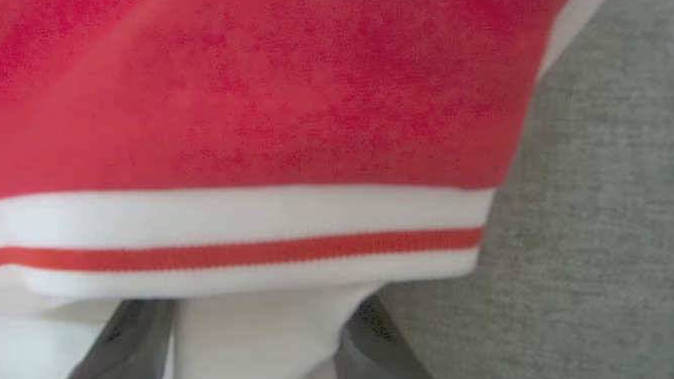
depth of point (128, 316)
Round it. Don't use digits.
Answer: Eight centimetres
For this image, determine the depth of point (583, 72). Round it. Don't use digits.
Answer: Nine centimetres
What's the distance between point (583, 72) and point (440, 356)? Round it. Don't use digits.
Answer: Five centimetres
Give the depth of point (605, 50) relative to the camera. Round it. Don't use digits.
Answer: Nine centimetres
